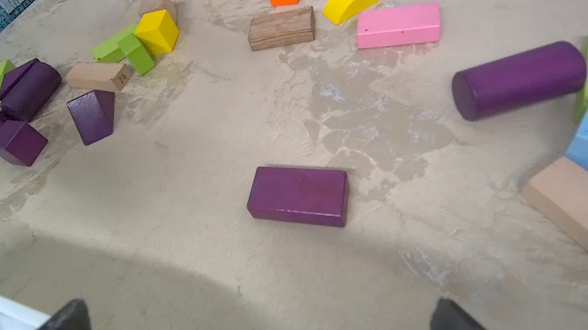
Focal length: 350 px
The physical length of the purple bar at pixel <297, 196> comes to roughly 6.1 centimeters.
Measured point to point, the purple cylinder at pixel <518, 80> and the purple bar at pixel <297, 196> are 14.1 centimeters apart.
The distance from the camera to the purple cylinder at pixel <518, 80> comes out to 19.9 centimeters.
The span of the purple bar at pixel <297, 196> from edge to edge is 3.2 centimeters.
